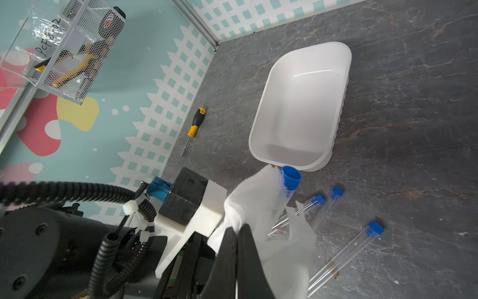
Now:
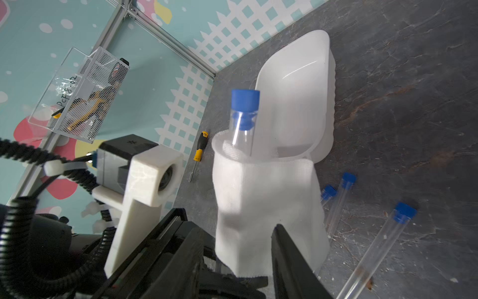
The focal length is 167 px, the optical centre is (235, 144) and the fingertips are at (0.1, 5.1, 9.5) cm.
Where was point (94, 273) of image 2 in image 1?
[140, 267]
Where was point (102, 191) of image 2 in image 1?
[163, 221]
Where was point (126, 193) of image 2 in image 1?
[189, 226]
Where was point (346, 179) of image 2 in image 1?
[335, 192]
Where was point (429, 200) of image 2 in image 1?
[395, 224]
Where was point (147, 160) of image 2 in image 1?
[212, 207]
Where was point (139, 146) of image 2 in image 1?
[198, 187]
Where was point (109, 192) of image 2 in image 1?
[170, 222]
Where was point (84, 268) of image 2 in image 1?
[133, 264]
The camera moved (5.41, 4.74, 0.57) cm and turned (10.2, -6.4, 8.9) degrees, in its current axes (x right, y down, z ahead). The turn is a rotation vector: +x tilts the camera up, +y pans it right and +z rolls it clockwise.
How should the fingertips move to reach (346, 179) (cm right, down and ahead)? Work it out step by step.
Same point in image 1: (335, 192)
Lens distortion: small
Without the rotation = (335, 192) rotated by (-10.2, 6.4, -8.9) degrees = (380, 211)
Disparity in x = 380 − 346 = 34 px
Pixels from centre = 380 − 235 = 145 px
Depth = (focal length × move right − pixels from centre × move ahead) ÷ disparity = (167 × 5.41 − 145 × 0.57) ÷ 34 = (903.47 − 82.65) ÷ 34 = 820.82 ÷ 34 = 24.1 cm
Right of the camera ≈ 16.0 cm
Down from the camera ≈ 4.7 cm
Offset = (right, down, depth) − fingertips = (16.0, 4.7, 24.1) − (0.1, 5.1, 9.5) = (15.9, -0.4, 14.6) cm
Is that point where the fingertips would close? no
